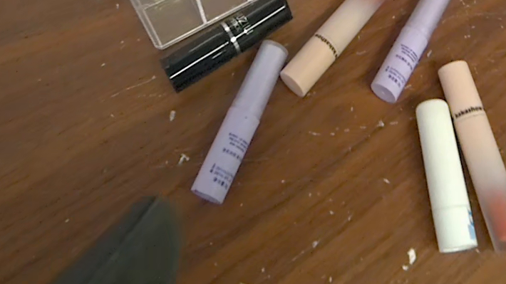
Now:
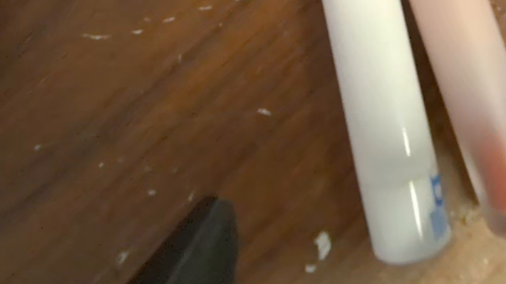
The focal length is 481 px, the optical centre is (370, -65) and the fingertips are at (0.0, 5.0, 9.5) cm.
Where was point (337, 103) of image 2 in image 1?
[423, 176]
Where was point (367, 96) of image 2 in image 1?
[438, 170]
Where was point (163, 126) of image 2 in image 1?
[340, 180]
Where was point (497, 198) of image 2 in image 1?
[502, 234]
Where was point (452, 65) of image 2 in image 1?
[477, 161]
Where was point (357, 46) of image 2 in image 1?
[433, 145]
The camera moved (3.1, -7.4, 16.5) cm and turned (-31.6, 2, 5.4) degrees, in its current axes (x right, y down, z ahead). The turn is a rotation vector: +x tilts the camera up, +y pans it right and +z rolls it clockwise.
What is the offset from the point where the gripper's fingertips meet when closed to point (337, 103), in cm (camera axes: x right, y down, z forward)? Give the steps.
Same point in image 1: (423, 176)
Lens distortion: small, but non-square pixels can throw off triangulation
Depth: about 12.6 cm
Right of the camera: about -0.9 cm
Down from the camera: about 4.1 cm
From the fingertips = (right, down, depth) - fingertips = (-0.9, 4.1, 12.6) - (0.0, 5.0, 9.5) = (-0.9, -0.9, 3.1) cm
Between the fingers? no
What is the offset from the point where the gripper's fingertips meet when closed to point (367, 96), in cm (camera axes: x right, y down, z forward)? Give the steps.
Same point in image 1: (438, 170)
Lens distortion: small, but non-square pixels can throw off triangulation
Depth: about 11.1 cm
Right of the camera: about -0.1 cm
Down from the camera: about 3.5 cm
From the fingertips = (right, down, depth) - fingertips = (-0.1, 3.5, 11.1) - (0.0, 5.0, 9.5) = (-0.1, -1.5, 1.6) cm
Between the fingers? no
